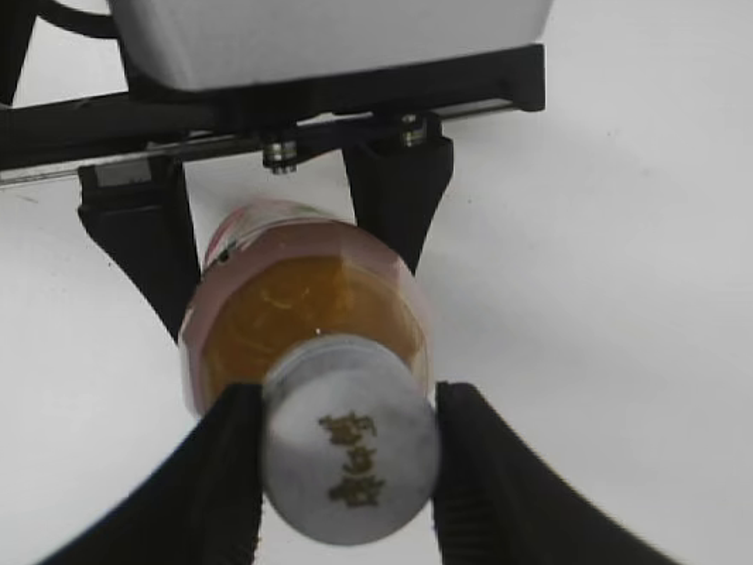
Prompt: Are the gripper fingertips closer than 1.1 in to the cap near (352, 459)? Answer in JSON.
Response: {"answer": true}

